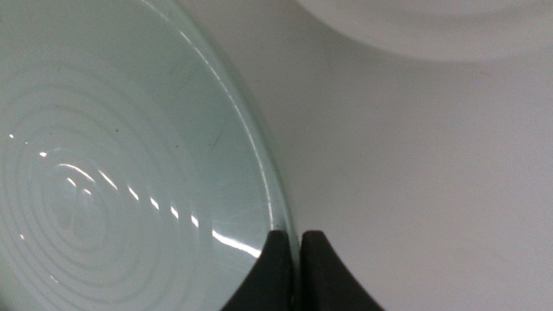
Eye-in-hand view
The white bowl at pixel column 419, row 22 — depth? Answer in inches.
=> 7.3 in
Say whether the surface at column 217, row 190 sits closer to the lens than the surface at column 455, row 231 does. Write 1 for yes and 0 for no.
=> 1
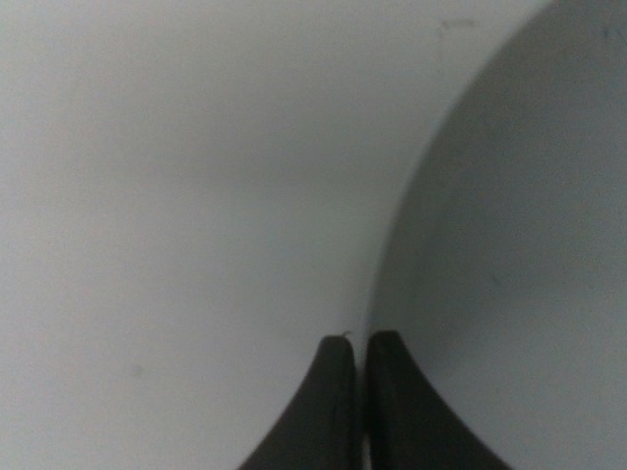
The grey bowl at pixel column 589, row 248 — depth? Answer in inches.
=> 5.6 in
